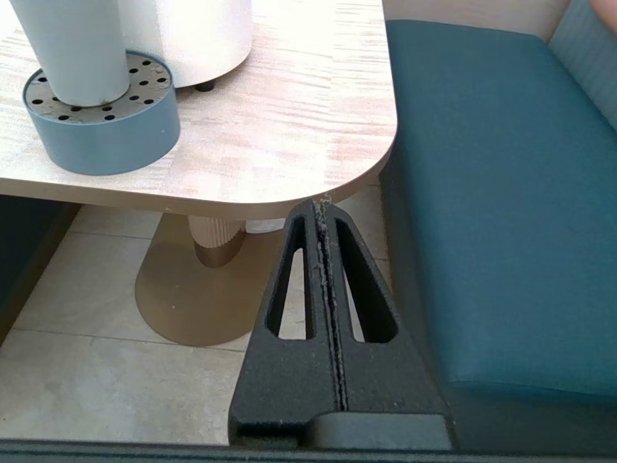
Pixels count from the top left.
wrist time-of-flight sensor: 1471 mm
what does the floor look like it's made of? it looks like beige stone or ceramic tiles.
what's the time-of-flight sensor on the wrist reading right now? 1471 mm
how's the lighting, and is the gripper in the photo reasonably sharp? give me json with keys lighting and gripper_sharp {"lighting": "bright", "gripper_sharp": true}
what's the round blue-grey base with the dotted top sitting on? the light wood-look table
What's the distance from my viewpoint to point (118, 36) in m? ~0.301m
